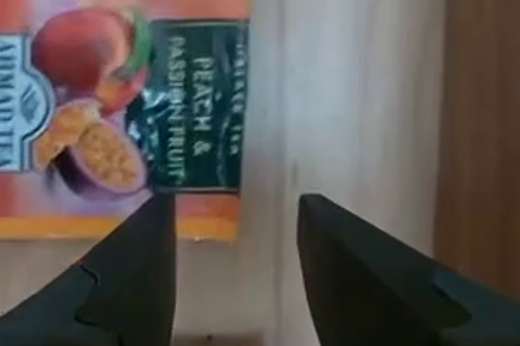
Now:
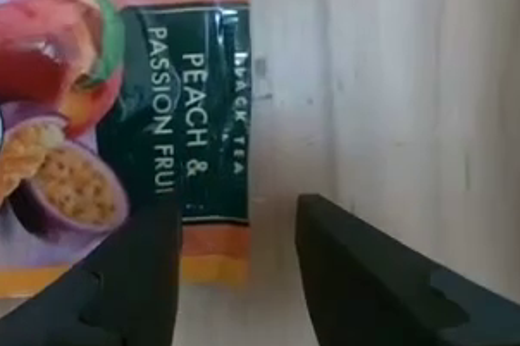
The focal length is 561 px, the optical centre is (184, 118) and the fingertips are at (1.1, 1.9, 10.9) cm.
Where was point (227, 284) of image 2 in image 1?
[222, 240]
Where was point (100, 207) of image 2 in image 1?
[123, 173]
